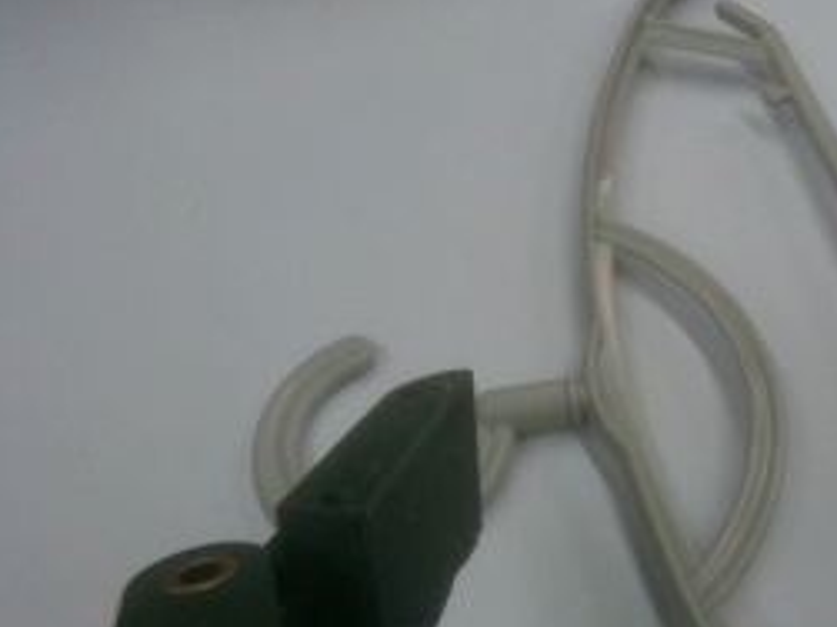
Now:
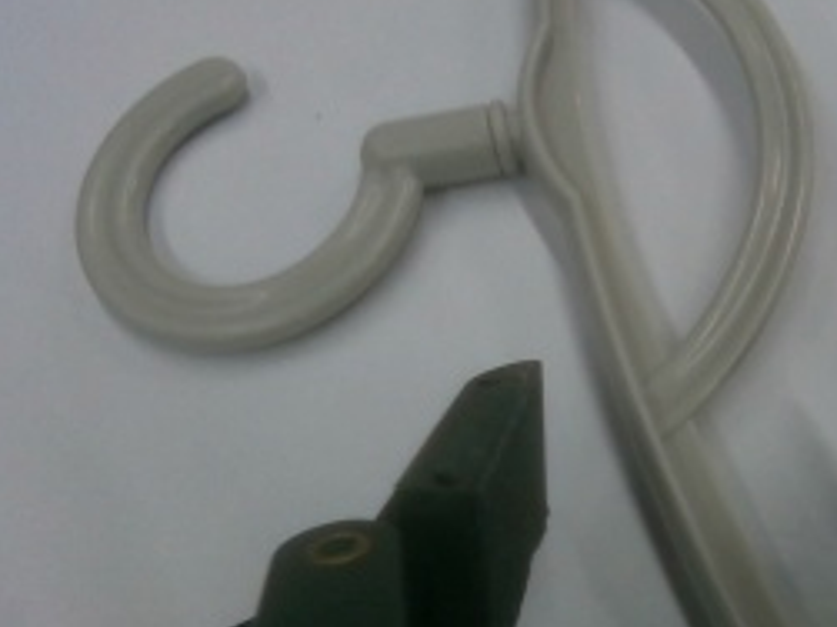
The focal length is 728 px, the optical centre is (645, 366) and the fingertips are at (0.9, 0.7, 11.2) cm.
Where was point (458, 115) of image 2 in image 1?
[541, 385]
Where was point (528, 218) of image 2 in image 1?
[588, 457]
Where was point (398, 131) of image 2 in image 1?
[498, 396]
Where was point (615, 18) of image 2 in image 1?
[643, 314]
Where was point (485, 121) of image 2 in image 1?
[562, 389]
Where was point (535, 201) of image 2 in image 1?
[593, 445]
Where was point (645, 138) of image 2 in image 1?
[669, 403]
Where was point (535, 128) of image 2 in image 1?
[597, 394]
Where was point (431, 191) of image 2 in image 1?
[519, 437]
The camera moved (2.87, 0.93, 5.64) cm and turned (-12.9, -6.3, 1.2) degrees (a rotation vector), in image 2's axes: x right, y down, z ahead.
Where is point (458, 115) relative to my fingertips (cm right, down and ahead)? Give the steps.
In image 1: (541, 385)
Lens distortion: small
Without the rotation = (541, 385) rotated by (12.9, 6.3, -1.2) degrees = (620, 221)
Disparity in x = 620 - 458 = 162 px
Pixels from centre = 620 - 645 = -25 px
Depth = (focal length · move right - pixels from centre · move ahead) / disparity = (728 · 2.87 - (-25) · 5.64) / 162 = (2089.36 - (-141)) / 162 = 2230.36 / 162 = 13.8 cm
Right of the camera = (x - centre x) · depth / focal length = (458 - 645) · 13.8 / 728 = -3.5 cm
Down from the camera = (y - centre y) · depth / focal length = (115 - 366) · 13.8 / 728 = -4.8 cm
Offset = (right, down, depth) - fingertips = (-3.5, -4.8, 13.8) - (0.9, 0.7, 11.2) = (-4.4, -5.5, 2.6) cm
Between the fingers? no
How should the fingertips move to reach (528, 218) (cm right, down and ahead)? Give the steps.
In image 1: (588, 457)
Lens distortion: small
Without the rotation = (588, 457) rotated by (12.9, 6.3, -1.2) degrees = (669, 293)
Disparity in x = 669 - 528 = 141 px
Pixels from centre = 669 - 645 = 24 px
Depth = (focal length · move right - pixels from centre · move ahead) / disparity = (728 · 2.87 - 24 · 5.64) / 141 = (2089.36 - 135.36) / 141 = 1954 / 141 = 13.9 cm
Right of the camera = (x - centre x) · depth / focal length = (528 - 645) · 13.9 / 728 = -2.2 cm
Down from the camera = (y - centre y) · depth / focal length = (218 - 366) · 13.9 / 728 = -2.8 cm
Offset = (right, down, depth) - fingertips = (-2.2, -2.8, 13.9) - (0.9, 0.7, 11.2) = (-3.1, -3.5, 2.7) cm
Between the fingers? no
